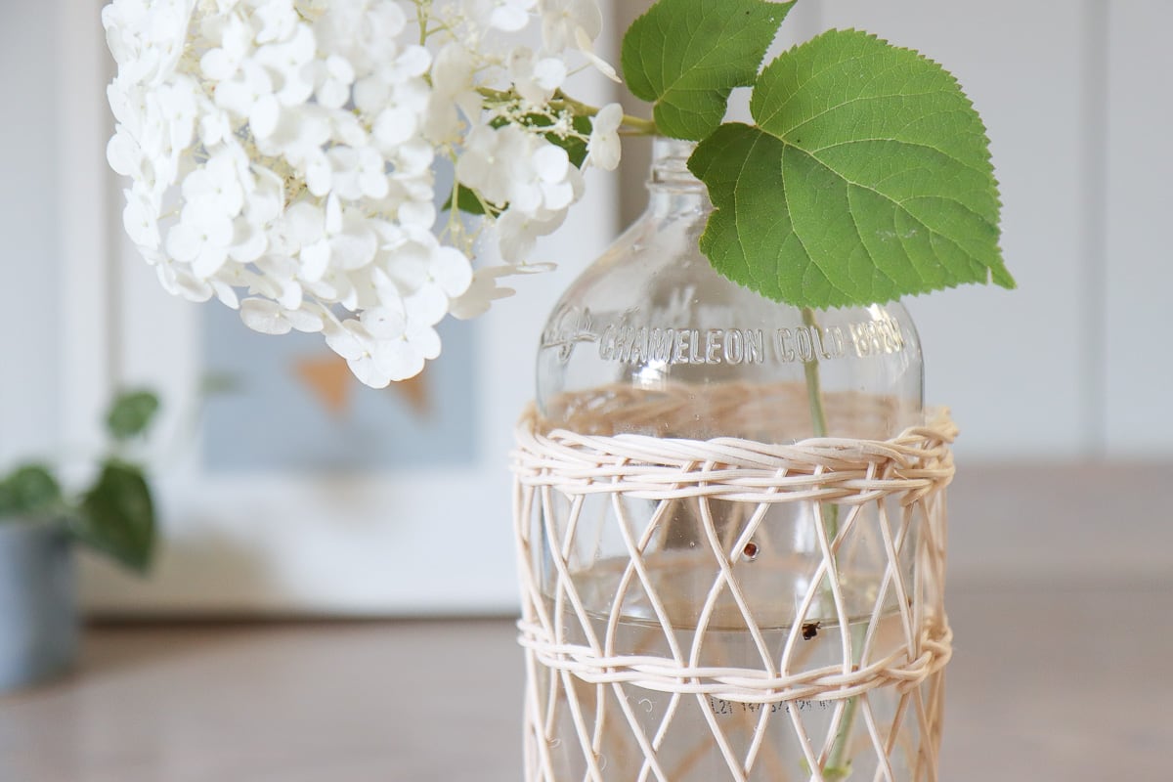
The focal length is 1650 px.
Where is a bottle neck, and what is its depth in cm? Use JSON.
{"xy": [674, 181], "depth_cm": 46.7}
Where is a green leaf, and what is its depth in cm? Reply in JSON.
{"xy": [852, 181], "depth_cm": 40.7}
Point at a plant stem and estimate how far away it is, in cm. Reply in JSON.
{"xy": [819, 417], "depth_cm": 44.4}
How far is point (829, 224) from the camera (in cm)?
40.7
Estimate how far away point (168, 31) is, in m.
0.383
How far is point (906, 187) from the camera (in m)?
0.402
